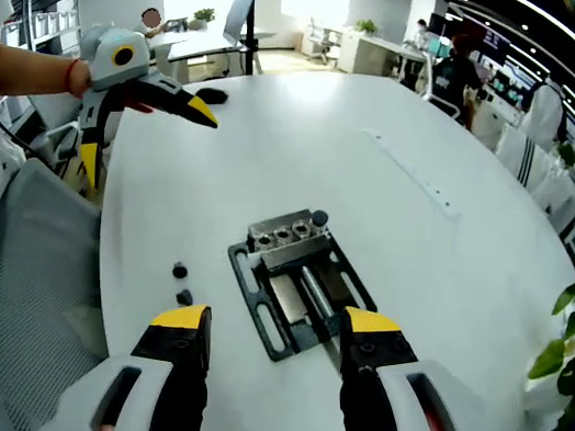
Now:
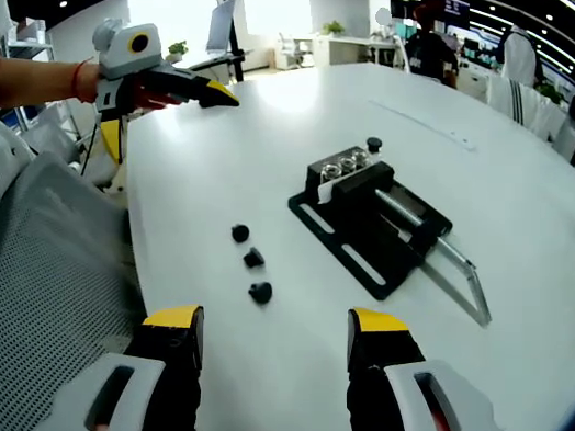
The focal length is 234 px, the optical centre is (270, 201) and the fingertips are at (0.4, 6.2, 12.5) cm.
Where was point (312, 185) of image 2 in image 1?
[249, 243]
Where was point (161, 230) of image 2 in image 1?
[123, 250]
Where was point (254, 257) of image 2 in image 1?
[183, 298]
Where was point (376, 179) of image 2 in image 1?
[307, 257]
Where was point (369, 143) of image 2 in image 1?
[313, 217]
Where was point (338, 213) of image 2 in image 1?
[263, 278]
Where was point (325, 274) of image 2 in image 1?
[237, 327]
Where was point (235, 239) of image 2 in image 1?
[175, 275]
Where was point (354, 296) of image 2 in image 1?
[254, 353]
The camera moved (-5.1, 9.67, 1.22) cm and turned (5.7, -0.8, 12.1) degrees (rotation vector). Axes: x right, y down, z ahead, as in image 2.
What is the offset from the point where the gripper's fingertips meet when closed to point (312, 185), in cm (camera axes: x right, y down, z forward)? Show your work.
In image 1: (249, 243)
Lens distortion: small
Corrected for the turn = (249, 243) rotated by (-5.7, 0.8, -12.1) degrees = (264, 271)
Disparity in y = 271 − 185 = 86 px
Pixels from centre = 271 − 201 = 70 px
Depth = (focal length × move down − pixels from centre × move ahead) ÷ disparity = (234 × 9.67 − 70 × 1.22) ÷ 86 = (2262.78 − 85.4) ÷ 86 = 2177.38 ÷ 86 = 25.3 cm
Right of the camera = (x − centre x) × depth ÷ focal length = (312 − 270) × 25.3 ÷ 234 = 4.5 cm
Down from the camera = (y − centre y) × depth ÷ focal length = (185 − 201) × 25.3 ÷ 234 = -1.7 cm
Offset = (right, down, depth) − fingertips = (4.5, -1.7, 25.3) − (0.4, 6.2, 12.5) = (4.1, -7.9, 12.8) cm
Between the fingers? no
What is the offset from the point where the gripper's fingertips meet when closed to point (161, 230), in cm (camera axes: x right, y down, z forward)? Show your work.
In image 1: (123, 250)
Lens distortion: too large to triangulate
Estimated depth ≈ 25.8 cm
Right of the camera ≈ -13.0 cm
Down from the camera ≈ 3.5 cm
Offset = (right, down, depth) − fingertips = (-13.0, 3.5, 25.8) − (0.4, 6.2, 12.5) = (-13.4, -2.7, 13.3) cm
Between the fingers? no
